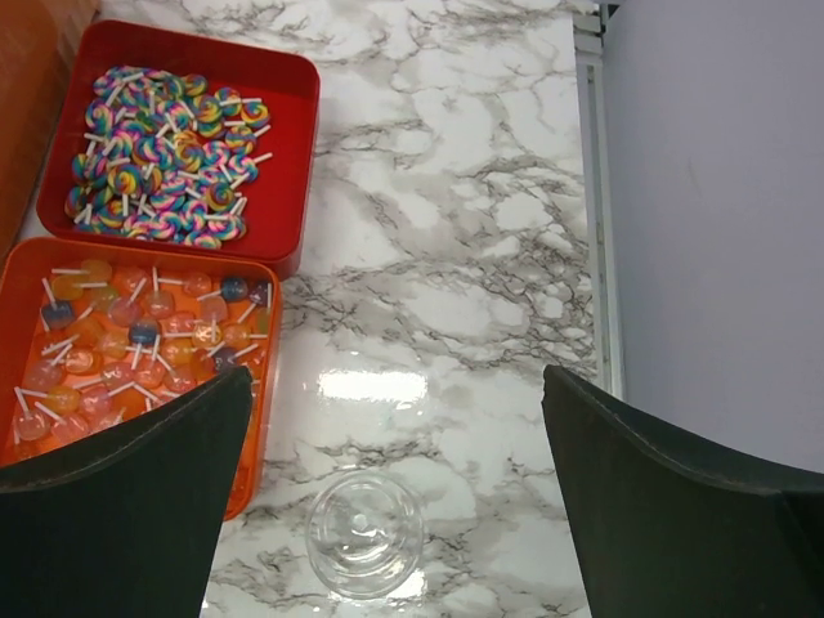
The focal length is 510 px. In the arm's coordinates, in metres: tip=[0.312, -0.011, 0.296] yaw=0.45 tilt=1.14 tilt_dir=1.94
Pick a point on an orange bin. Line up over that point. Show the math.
Orange bin: pixel (32, 260)
Where the gripper would land: (344, 423)
Offset right in the picture ≈ -0.229 m
Offset up in the picture ≈ 0.112 m
Picture right, in the arm's axes = (cos(yaw), sin(yaw)) = (cos(0.45), sin(0.45)) = (0.900, 0.435)
Picture up, in the arm's axes = (-sin(yaw), cos(yaw)) = (-0.435, 0.900)
Move = offset right × picture right + offset up × picture up = -0.229 × (0.900, 0.435) + 0.112 × (-0.435, 0.900) = (-0.255, 0.001) m
Target = tip + move = (0.312, -0.011) + (-0.255, 0.001) = (0.057, -0.010) m
Length of the move = √((-0.255)² + 0.001²) = 0.255 m
Lined up to begin with (within 0.02 m)? 0.255 ≥ 0.02, so no
